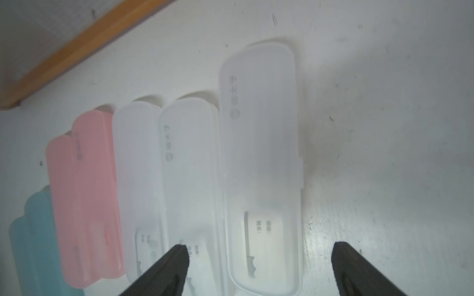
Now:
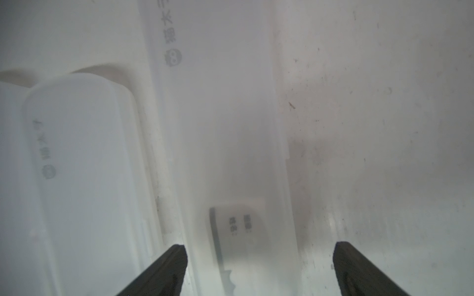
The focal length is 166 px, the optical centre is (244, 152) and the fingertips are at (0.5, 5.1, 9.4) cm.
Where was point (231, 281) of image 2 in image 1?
[253, 265]
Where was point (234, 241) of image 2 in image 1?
[258, 237]
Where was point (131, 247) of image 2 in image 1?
[210, 213]
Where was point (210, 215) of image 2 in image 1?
[244, 216]
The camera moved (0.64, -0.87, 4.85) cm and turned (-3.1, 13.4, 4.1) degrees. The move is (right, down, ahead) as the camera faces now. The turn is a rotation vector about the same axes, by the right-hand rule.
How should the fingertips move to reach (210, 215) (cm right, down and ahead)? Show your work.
In image 1: (244, 216)
Lens distortion: small
Without the rotation = (244, 216) rotated by (3.1, -13.4, -4.1) degrees = (209, 209)
Shift in y = 209 - 215 = -6 px, too small to triangulate
Estimated depth ≈ 11.9 cm
Right of the camera ≈ -2.4 cm
Down from the camera ≈ 4.2 cm
From the fingertips = (right, down, depth) - fingertips = (-2.4, 4.2, 11.9) - (0.5, 5.1, 9.4) = (-2.9, -0.9, 2.5) cm
Would closing now pinch that exact spot? no
